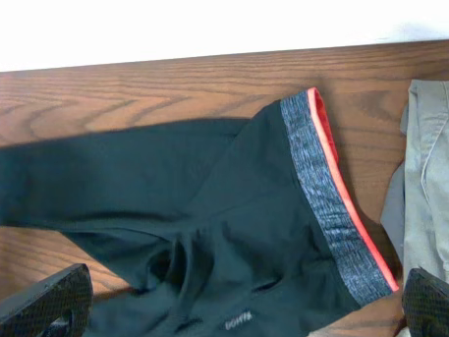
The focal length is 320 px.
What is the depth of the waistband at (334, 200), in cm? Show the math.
Actual size ≈ 24.4 cm
Endpoints: (292, 96), (375, 299)
Apparent size = √((375 - 292)² + (299 - 96)²) = 219 px
Distance = focal length × actual size / apparent size = 320 × 24.4 / 219 = 35.7 cm
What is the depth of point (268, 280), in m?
0.369
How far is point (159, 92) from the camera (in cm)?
47.5
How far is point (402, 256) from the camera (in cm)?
33.9
